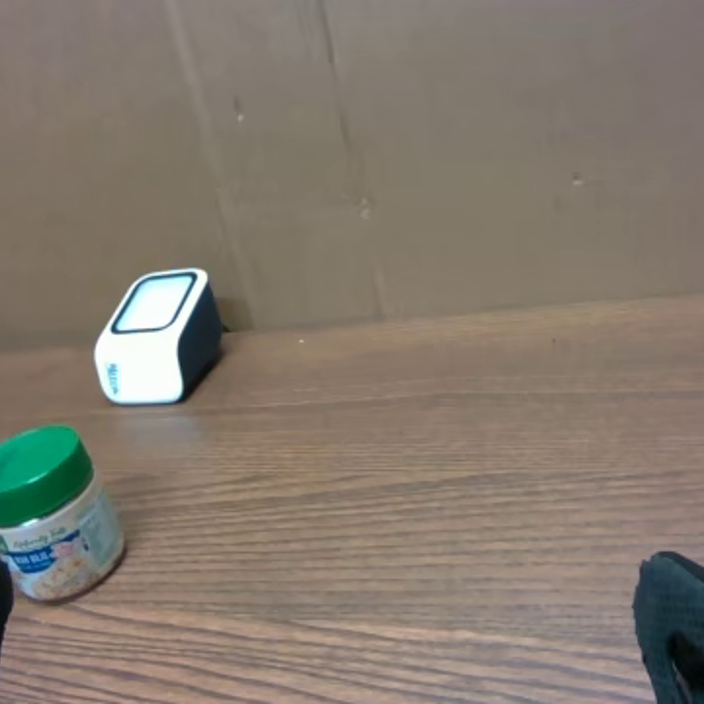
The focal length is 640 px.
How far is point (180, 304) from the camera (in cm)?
59.2
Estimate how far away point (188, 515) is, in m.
0.424
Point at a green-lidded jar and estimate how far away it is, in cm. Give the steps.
Pixel: (47, 515)
Endpoints: (9, 438), (84, 589)
Size in pixels = √((84 − 9)² + (589 − 438)²) = 169 px
Actual size ≈ 10.0 cm
Depth = focal length × actual size ÷ size in pixels = 640 × 10.0 ÷ 169 = 37.9 cm
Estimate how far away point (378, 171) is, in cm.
59.0
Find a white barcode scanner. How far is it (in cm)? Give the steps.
Pixel: (155, 352)
Endpoints: (96, 345), (221, 330)
Size in pixels = √((221 − 96)² + (345 − 330)²) = 126 px
Actual size ≈ 11.7 cm
Depth = focal length × actual size ÷ size in pixels = 640 × 11.7 ÷ 126 = 59.4 cm
